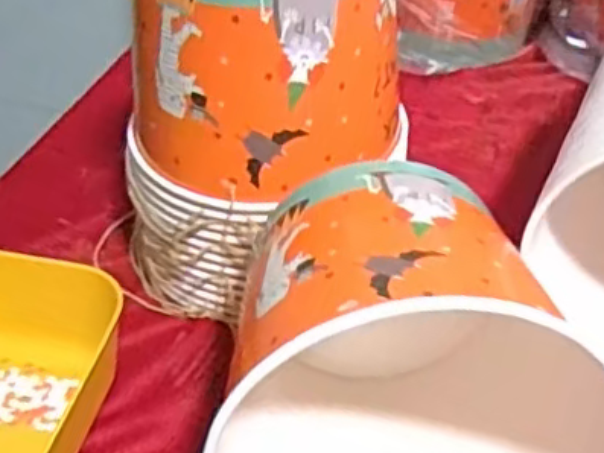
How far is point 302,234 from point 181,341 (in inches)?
5.94

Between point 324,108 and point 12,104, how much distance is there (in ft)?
3.629

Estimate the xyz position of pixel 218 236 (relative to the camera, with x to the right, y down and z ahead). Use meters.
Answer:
(-0.045, 0.005, 0.470)

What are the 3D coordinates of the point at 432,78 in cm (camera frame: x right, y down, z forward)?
(11.1, -12.6, 73.4)

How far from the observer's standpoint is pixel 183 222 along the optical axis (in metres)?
0.473

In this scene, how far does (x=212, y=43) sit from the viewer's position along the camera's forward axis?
41.5 centimetres

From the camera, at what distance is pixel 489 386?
44.1 cm

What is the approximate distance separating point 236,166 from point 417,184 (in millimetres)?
100

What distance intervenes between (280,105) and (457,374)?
164 millimetres

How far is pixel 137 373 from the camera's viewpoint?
1.574 feet

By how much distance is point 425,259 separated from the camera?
1.071 feet

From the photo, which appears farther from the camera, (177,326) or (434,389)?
(177,326)

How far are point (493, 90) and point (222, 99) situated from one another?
362 millimetres

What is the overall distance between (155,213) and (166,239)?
0.016 meters

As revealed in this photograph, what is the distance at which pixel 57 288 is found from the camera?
0.478 metres

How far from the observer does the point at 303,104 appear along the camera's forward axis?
16.87 inches

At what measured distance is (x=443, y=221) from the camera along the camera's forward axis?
36.1cm

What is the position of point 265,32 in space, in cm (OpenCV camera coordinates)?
(-1.7, -9.1, 40.7)

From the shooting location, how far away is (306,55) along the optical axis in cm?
41.6

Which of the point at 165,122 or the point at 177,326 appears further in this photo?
the point at 177,326
